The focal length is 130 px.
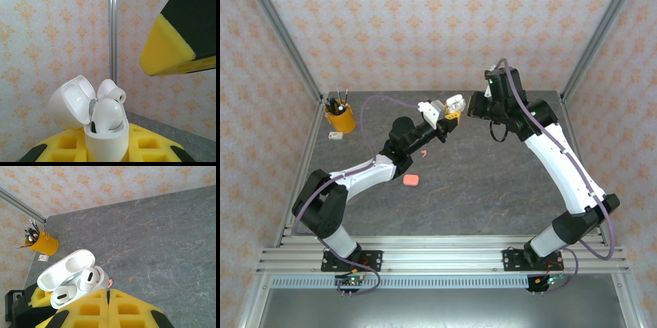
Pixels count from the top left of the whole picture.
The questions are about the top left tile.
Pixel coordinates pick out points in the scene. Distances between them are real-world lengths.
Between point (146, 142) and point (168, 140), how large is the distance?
0.011m

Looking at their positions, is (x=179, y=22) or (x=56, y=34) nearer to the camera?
(x=179, y=22)

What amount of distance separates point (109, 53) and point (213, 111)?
0.542m

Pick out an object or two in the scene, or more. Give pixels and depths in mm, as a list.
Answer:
- lid (71, 100): 55 mm
- white charging case (106, 145): 52 mm

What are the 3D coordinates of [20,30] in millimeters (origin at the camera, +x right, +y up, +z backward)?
(-253, 150, -388)

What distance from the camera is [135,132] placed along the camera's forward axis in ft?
0.236

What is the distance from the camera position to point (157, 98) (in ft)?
2.184

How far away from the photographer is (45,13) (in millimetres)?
434

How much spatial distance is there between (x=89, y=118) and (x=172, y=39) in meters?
0.063

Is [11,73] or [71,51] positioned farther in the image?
[71,51]

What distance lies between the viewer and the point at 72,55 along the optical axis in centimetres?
54.8

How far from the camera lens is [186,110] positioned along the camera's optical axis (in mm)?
596

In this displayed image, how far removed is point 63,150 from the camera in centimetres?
5.8

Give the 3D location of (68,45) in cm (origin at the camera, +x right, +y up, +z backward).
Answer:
(-15.0, 14.1, -52.6)

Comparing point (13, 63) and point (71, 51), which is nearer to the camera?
point (13, 63)

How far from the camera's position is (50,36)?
46.0 centimetres

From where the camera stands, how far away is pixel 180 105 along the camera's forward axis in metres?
0.606
